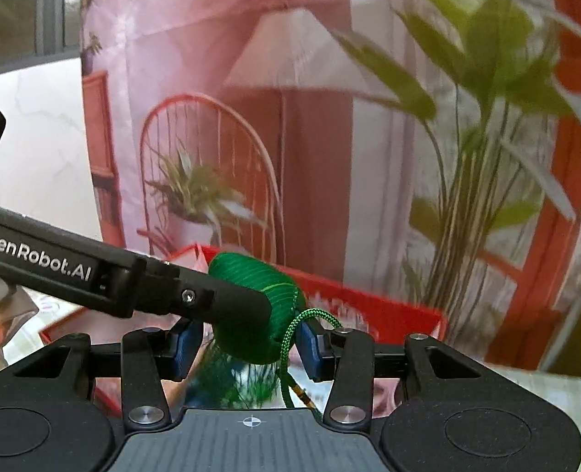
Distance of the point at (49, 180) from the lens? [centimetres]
94.8
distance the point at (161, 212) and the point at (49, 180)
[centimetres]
58.4
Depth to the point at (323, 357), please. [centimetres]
9.7
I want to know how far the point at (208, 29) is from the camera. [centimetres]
50.4
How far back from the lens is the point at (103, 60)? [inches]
27.7
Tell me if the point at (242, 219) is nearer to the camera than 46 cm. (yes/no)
no
